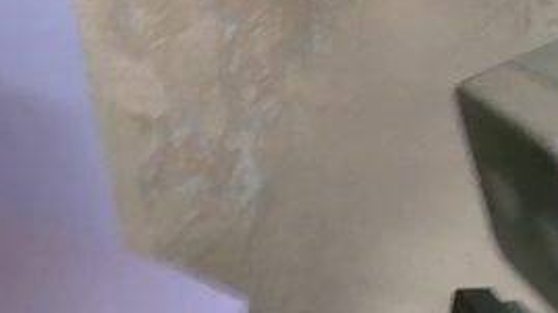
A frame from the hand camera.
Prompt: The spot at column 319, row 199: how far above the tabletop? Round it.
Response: Approx. 0.00 m

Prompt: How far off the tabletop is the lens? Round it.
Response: Approx. 0.10 m

